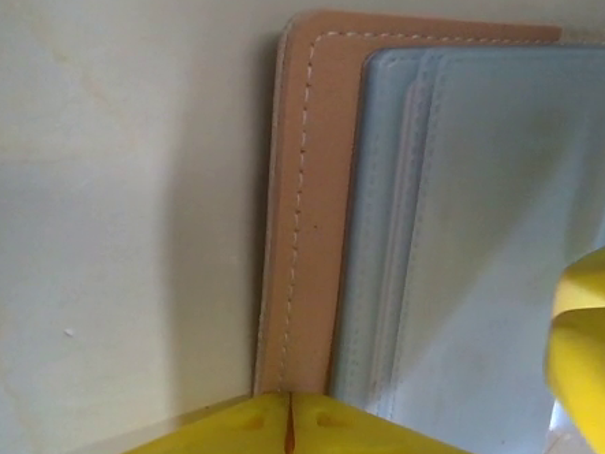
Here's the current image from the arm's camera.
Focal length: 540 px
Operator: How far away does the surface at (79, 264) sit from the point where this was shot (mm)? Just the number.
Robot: 67
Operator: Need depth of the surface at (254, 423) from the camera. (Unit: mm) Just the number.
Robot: 79
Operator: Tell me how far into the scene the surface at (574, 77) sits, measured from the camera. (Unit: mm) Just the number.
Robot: 97
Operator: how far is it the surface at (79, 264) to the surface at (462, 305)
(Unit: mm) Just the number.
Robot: 68
